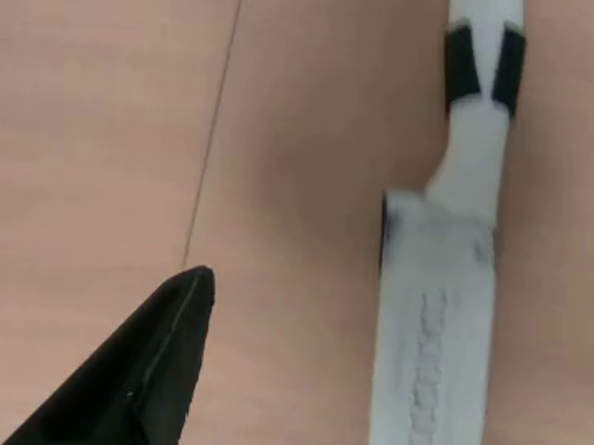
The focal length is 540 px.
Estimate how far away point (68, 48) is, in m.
0.249
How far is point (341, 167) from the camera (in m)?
0.240
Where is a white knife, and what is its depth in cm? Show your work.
Location: (439, 268)
Endpoints: (380, 280), (494, 292)
Size in the image = √((494 - 380)² + (292 - 280)²) = 115 px
Physical size ≈ 4.6 cm
Depth = focal length × physical size / size in the image = 540 × 4.6 / 115 = 21.6 cm
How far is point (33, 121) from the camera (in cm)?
24.4
